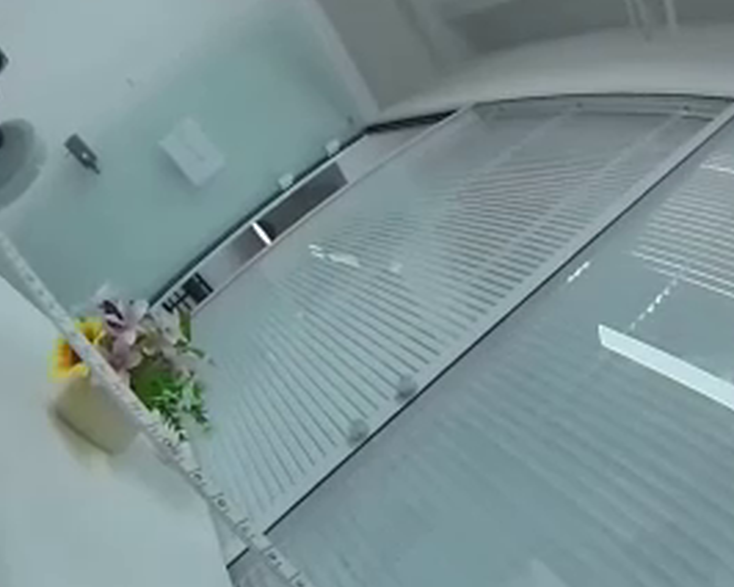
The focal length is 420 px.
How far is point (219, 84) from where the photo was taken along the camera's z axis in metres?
2.202

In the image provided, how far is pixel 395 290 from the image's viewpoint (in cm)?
89.6

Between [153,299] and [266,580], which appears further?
[153,299]

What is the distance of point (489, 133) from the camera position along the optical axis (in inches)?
60.63

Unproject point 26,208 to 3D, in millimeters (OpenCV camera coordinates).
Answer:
(-1653, -539, 1824)

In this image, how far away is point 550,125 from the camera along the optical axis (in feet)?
4.420

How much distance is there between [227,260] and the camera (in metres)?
2.376

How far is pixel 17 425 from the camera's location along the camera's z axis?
0.363 metres

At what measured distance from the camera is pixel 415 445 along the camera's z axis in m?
0.537

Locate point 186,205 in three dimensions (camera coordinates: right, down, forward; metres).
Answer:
(-0.945, -0.503, 2.218)

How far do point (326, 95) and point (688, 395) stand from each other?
252.8 cm

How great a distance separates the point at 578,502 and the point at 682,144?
3.105 feet

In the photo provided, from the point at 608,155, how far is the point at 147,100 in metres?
2.072

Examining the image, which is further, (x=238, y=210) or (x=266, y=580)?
(x=238, y=210)

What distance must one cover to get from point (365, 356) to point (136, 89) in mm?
2064

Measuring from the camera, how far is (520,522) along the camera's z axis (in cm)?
37.8
